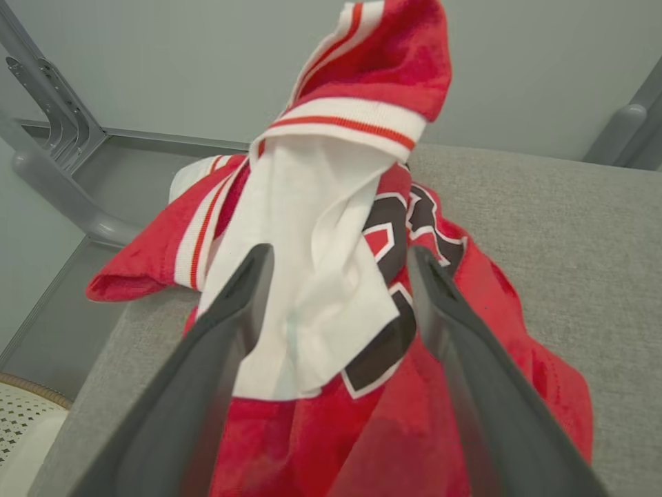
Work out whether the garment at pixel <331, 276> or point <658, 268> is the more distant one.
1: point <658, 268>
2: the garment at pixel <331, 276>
1: point <658, 268>
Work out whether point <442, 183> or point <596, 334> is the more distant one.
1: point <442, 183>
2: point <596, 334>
1: point <442, 183>
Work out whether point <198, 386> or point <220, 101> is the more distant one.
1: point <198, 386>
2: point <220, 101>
2: point <220, 101>
